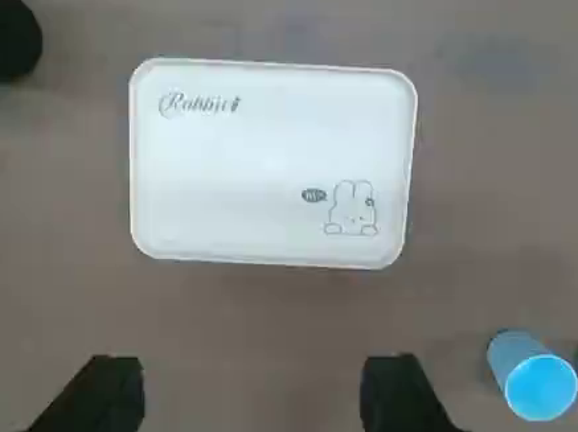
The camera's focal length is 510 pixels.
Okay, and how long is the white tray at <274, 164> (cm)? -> Tip to tip, the white tray at <274, 164> measures about 31.2 centimeters.
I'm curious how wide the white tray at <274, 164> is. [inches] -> Width-wise, the white tray at <274, 164> comes in at 8.8 inches.
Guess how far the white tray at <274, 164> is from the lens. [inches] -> The range from the camera to the white tray at <274, 164> is 22.3 inches.
